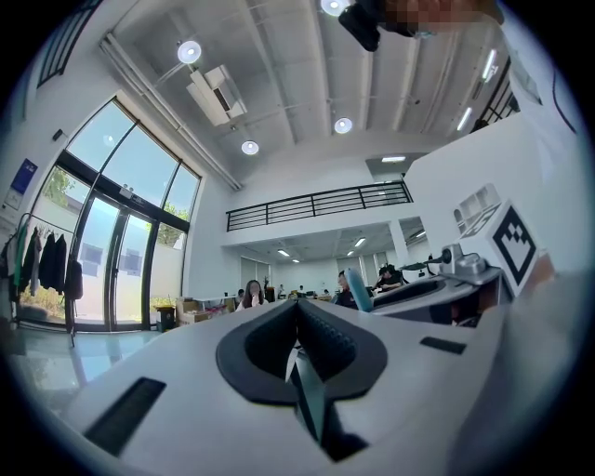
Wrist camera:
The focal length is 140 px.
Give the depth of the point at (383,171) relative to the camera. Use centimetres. ~499.1 cm
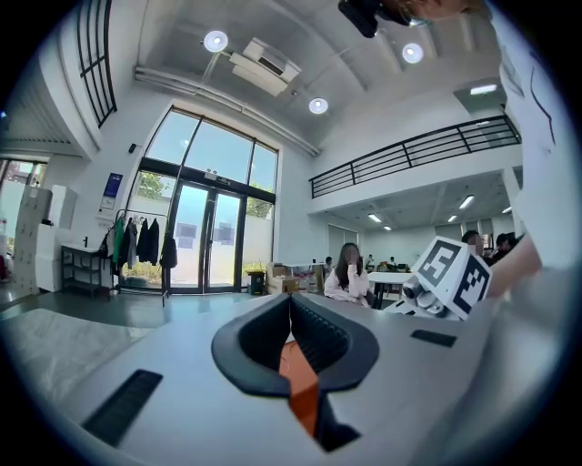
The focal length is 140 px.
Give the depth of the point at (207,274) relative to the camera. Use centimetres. ~256.7 cm
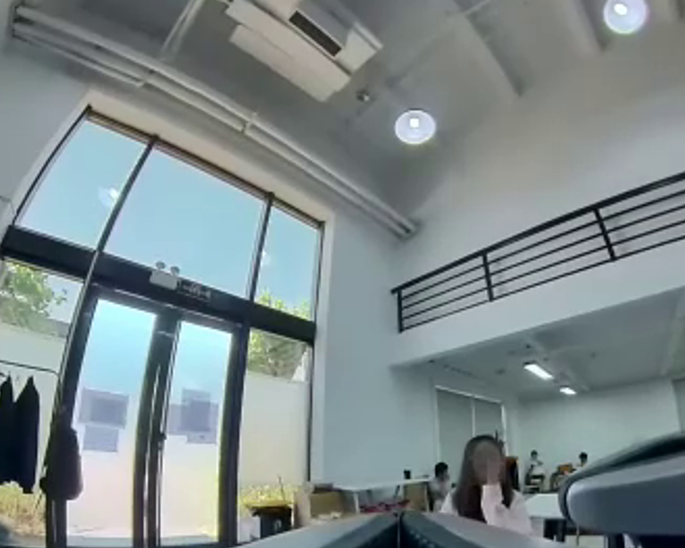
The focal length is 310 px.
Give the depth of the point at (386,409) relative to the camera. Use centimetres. ~375.5 cm
